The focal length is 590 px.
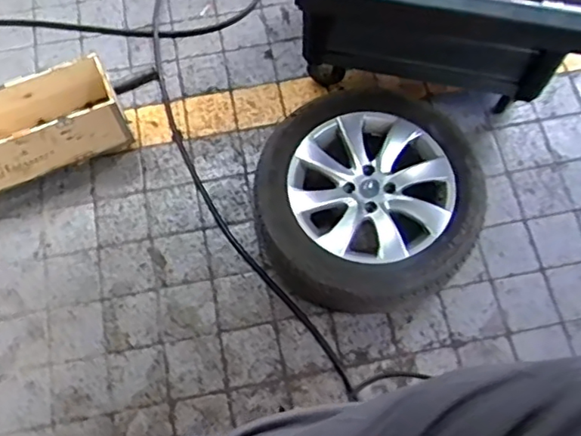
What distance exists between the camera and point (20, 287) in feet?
5.491

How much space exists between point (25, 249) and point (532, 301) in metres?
1.442

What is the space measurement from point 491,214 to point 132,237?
3.411ft

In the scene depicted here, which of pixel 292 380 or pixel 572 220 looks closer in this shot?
pixel 292 380

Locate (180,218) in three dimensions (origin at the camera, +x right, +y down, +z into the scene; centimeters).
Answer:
(-32.5, 0.0, 175.0)

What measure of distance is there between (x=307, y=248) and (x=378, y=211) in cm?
21.6

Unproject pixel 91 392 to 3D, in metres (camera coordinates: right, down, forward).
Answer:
(-0.523, 0.458, 1.557)

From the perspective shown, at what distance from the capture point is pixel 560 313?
1629 millimetres

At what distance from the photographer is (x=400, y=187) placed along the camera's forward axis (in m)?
1.574

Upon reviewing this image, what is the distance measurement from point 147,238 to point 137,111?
434mm

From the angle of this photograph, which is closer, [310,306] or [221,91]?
[310,306]

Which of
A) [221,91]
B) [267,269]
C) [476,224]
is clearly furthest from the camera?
[221,91]

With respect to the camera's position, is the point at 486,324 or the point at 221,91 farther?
the point at 221,91

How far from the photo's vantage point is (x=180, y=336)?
161.1cm

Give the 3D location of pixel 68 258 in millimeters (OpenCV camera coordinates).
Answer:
(-638, 117, 1705)

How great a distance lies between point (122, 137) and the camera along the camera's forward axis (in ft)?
5.696

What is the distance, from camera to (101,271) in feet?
5.528

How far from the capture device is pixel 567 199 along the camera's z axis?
1.746 metres

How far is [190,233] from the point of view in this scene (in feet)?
5.679

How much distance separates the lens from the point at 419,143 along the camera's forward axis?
1.581m

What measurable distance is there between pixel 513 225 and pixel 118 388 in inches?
46.42

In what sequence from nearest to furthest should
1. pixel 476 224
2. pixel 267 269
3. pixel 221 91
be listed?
pixel 476 224 < pixel 267 269 < pixel 221 91

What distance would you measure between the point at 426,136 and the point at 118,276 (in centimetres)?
93.2
